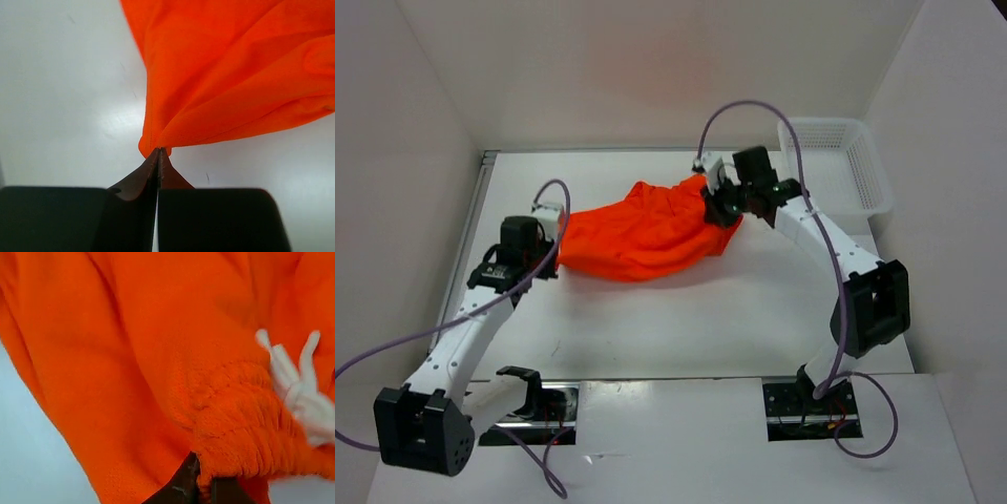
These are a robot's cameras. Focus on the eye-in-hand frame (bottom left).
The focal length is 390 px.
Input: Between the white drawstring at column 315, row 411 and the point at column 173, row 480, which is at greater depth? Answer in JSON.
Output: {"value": "white drawstring at column 315, row 411"}
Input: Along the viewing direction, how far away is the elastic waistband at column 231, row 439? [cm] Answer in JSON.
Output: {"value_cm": 12.7}
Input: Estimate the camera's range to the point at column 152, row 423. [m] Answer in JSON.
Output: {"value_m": 0.238}
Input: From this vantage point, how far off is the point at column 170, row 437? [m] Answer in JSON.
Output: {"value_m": 0.232}
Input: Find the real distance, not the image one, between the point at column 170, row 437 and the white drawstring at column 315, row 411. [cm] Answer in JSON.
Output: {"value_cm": 8.9}
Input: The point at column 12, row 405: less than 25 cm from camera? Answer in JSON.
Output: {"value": false}
